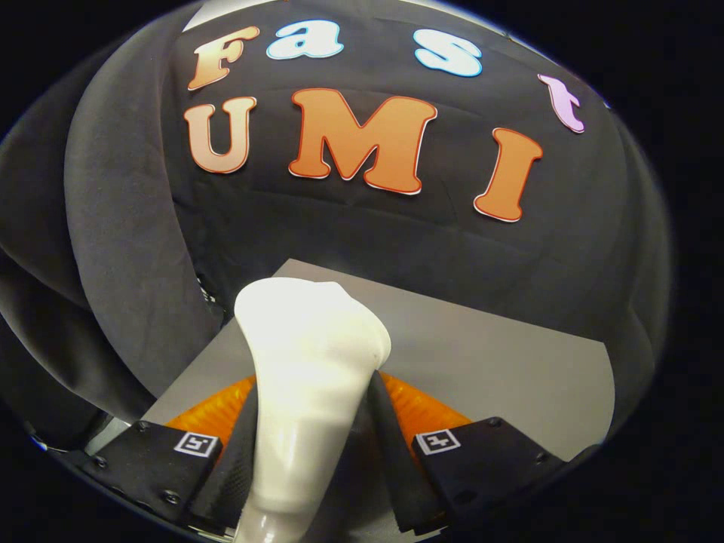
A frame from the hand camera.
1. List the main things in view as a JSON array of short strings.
["white bone-shaped object", "gripper fingers", "square tag markers", "grey tabletop", "dark cloth", "cut-out letters"]
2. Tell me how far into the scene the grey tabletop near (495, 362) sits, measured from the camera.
0.204 m.
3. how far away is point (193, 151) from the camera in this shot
0.563 m.
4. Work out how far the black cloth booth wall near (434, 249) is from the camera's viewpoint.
0.775 m.
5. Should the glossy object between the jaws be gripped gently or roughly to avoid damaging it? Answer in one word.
Gently
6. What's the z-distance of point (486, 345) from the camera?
0.220 m.
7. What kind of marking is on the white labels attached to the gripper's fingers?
Black-and-white square tag markers
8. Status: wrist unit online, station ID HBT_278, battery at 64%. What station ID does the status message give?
HBT_278
